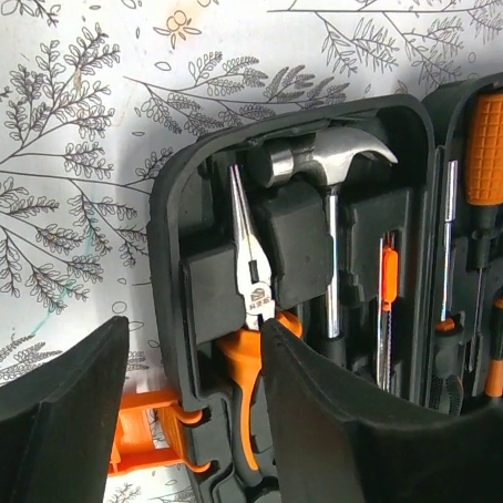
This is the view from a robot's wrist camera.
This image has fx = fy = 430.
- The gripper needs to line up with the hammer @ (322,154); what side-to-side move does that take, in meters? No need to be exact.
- 0.05 m right
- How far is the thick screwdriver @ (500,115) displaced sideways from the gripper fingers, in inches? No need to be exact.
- 6 in right
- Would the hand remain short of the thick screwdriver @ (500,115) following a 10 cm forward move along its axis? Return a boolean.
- true
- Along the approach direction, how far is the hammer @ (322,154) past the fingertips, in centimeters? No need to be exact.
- 7 cm
